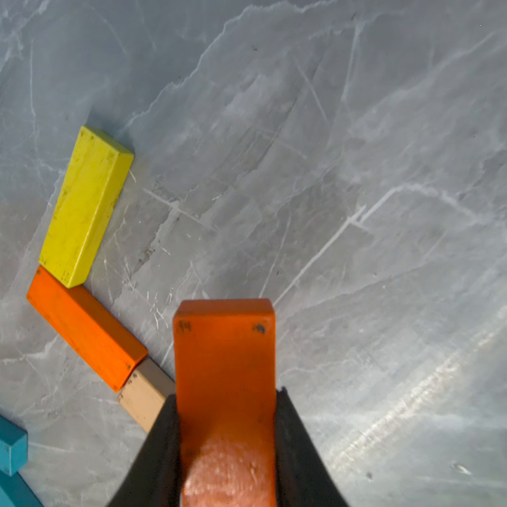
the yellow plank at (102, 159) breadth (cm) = 3.2
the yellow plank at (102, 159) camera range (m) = 0.158
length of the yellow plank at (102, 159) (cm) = 9.1
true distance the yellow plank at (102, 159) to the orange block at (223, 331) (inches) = 4.9
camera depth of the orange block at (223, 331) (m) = 0.083
